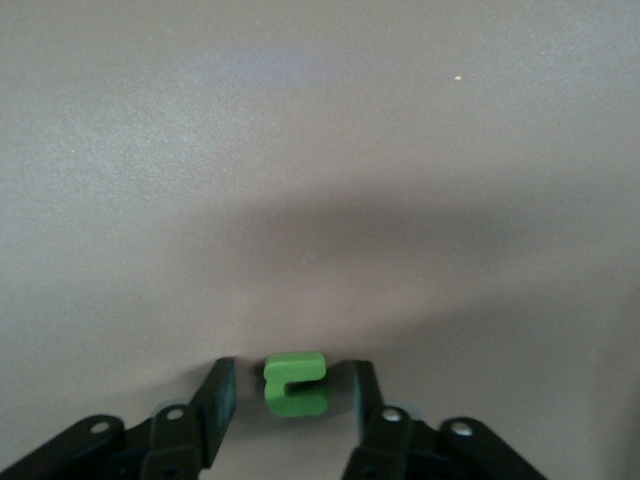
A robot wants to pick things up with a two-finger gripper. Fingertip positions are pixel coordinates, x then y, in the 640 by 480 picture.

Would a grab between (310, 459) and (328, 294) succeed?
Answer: Yes

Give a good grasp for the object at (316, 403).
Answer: [[238, 382], [352, 375]]

